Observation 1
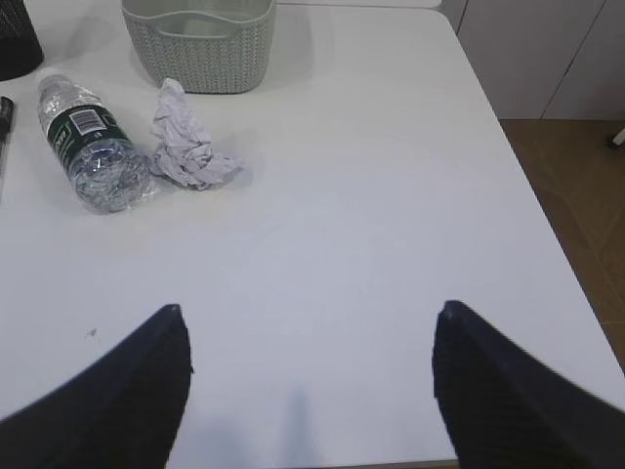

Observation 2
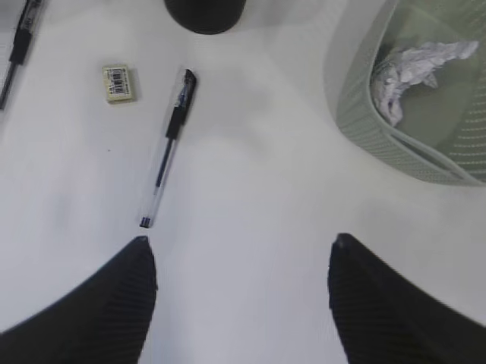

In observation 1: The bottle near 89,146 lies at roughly 38.7 centimeters from the camera.
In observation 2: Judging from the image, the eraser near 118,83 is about 3.4 centimeters long.
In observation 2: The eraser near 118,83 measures 2.4 centimeters across.
